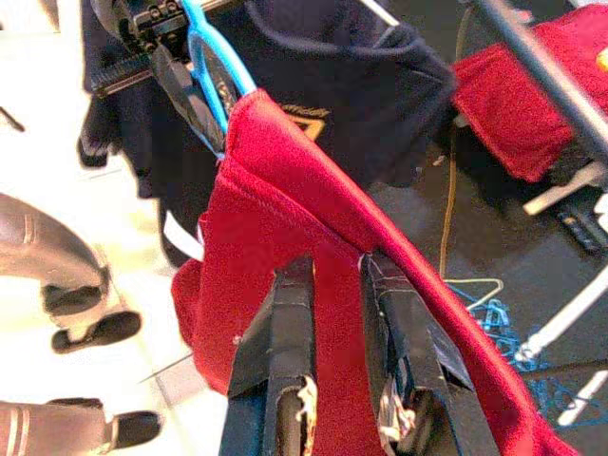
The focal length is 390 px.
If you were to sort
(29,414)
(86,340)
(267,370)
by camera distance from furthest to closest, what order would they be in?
1. (86,340)
2. (29,414)
3. (267,370)

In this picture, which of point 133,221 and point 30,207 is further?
point 133,221

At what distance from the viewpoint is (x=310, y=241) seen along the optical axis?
12.3cm

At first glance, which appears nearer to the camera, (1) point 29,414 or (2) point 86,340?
(1) point 29,414

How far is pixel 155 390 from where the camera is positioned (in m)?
0.847

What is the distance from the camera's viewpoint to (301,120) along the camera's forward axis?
18.72 inches

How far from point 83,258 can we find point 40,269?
6.0cm

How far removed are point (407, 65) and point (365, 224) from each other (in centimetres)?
37.6

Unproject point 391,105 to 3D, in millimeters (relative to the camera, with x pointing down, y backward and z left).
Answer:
(-144, -475, -108)

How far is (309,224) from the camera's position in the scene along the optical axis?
12.1cm

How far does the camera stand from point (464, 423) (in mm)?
60

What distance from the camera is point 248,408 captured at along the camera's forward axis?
0.063 meters

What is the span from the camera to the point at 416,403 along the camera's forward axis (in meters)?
0.064

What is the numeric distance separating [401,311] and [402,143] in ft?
1.570

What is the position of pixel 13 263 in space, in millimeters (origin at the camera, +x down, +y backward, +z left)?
(53, -472, 364)

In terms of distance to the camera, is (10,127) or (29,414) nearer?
(29,414)

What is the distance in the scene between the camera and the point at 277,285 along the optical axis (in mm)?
82

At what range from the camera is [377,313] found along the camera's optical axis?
0.256 ft

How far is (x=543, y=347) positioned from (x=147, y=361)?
1131mm

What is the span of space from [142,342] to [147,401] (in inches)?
5.03

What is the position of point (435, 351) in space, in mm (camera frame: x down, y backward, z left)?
(24, -69, -23)

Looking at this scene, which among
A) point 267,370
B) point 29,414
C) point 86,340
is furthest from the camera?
point 86,340

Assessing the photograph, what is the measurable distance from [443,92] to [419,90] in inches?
1.29
